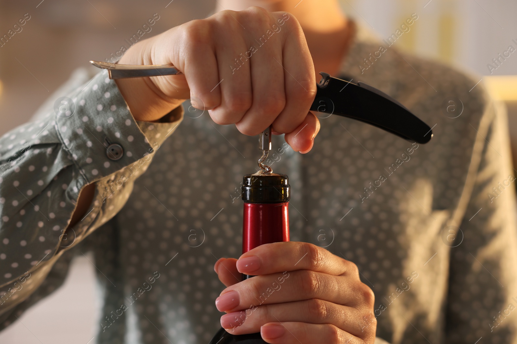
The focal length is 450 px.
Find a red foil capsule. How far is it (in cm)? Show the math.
Location: (265, 209)
Edge pixels: (261, 244), (269, 174)
Apparent size = √((269 − 261)² + (244 − 174)²) = 70 px
Physical size ≈ 4.3 cm
Distance from the camera = focal length × physical size / apparent size = 450 × 4.3 / 70 = 27.6 cm
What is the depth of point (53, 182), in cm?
32.7
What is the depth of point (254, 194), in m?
0.271
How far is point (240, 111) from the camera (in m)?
0.260
